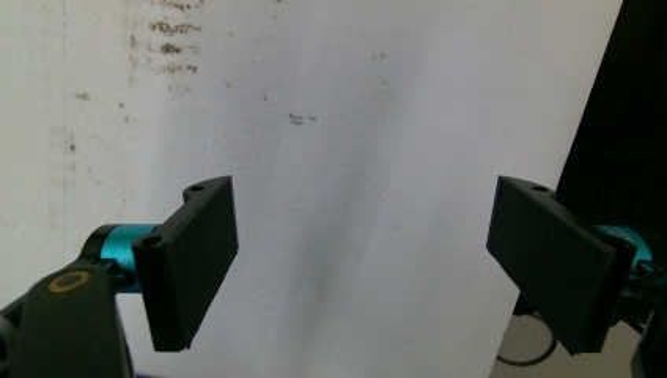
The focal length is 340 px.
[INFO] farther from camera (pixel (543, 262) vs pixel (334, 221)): pixel (334, 221)
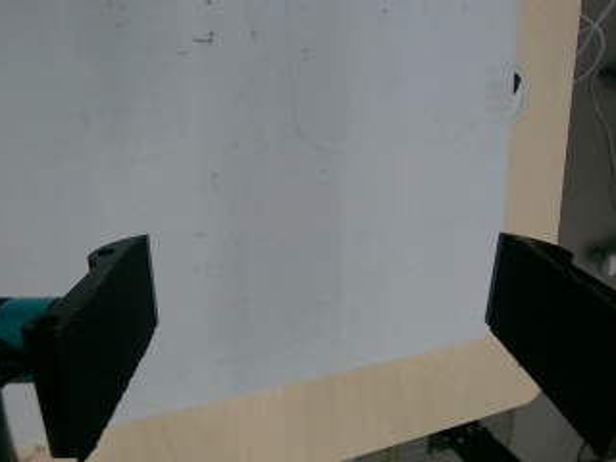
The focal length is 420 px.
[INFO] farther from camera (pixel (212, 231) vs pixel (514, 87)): pixel (514, 87)
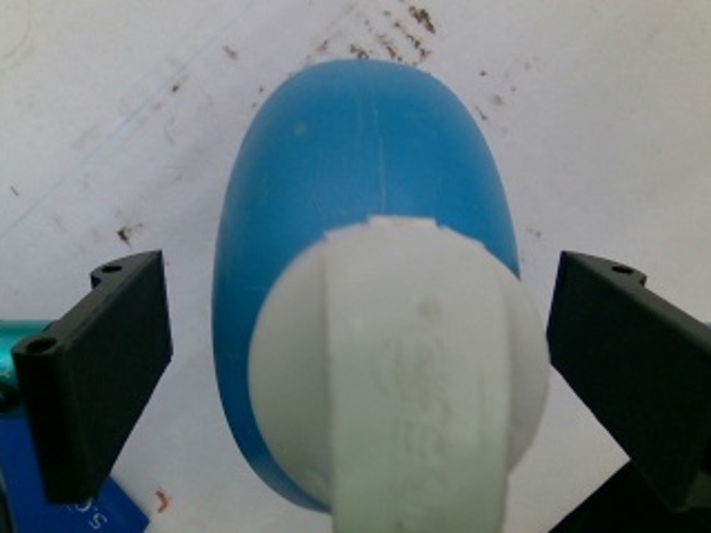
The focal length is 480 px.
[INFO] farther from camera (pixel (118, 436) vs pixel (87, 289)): pixel (87, 289)
